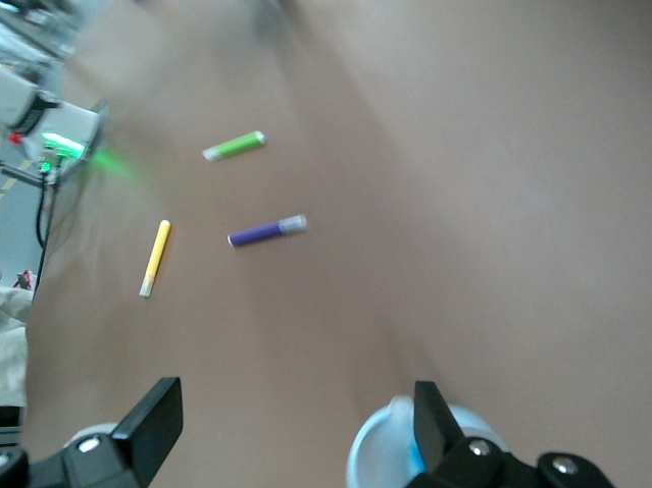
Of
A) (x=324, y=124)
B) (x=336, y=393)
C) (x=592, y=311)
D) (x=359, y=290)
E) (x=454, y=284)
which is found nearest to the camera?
(x=592, y=311)

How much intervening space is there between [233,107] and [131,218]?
298 millimetres

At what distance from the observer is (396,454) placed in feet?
1.00

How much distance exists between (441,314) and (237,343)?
26.5 cm

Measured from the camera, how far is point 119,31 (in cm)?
119.6

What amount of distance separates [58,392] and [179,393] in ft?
2.40

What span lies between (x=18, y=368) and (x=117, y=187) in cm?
41.1

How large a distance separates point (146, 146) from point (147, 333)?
0.43 m

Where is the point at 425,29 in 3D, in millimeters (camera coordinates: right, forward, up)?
(129, 508, 279)

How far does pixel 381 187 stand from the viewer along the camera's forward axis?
1.518 ft

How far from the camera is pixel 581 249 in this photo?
32.7 centimetres

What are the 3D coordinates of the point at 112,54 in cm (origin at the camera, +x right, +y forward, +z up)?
(-62.9, 116.0, 56.1)

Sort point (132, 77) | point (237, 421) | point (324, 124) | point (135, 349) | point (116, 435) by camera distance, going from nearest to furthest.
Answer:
point (116, 435) < point (237, 421) < point (324, 124) < point (135, 349) < point (132, 77)

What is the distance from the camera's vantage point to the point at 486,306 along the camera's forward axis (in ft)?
1.16

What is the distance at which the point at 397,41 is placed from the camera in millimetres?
530

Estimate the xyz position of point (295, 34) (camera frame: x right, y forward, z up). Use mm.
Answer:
(-52, 669, 358)

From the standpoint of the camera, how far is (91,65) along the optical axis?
48.74 inches

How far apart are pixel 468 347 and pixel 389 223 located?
6.18 inches

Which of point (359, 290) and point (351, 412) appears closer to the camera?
point (351, 412)

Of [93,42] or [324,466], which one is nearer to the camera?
[324,466]

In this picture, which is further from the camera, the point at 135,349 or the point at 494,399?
the point at 135,349

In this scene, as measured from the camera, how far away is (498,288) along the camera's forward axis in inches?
13.90

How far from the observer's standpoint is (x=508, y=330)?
33.7cm
